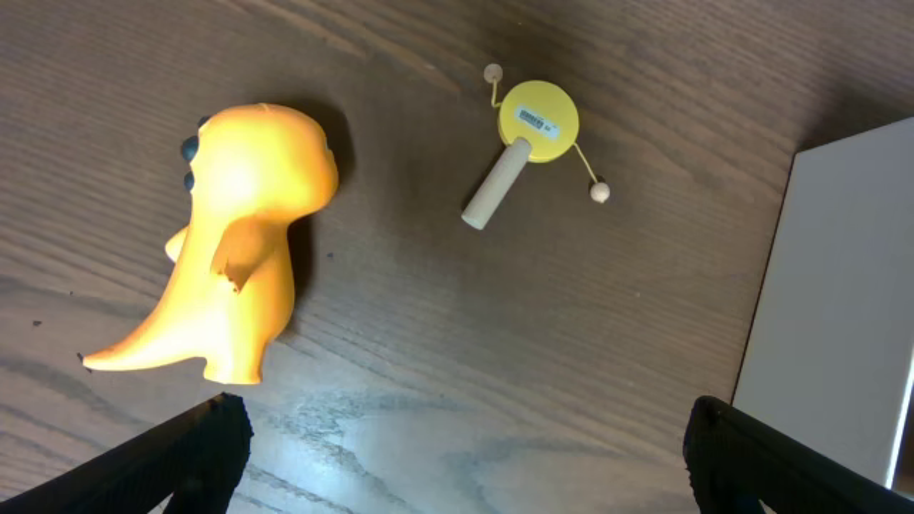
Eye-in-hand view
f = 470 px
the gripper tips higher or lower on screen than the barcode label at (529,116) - lower
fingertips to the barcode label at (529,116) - right: 0.041 m, up: 0.026 m, forward: 0.218 m
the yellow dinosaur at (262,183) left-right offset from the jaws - left: 0.093 m
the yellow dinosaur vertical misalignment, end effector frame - up: 0.008 m
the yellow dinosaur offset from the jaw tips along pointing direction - 0.139 m
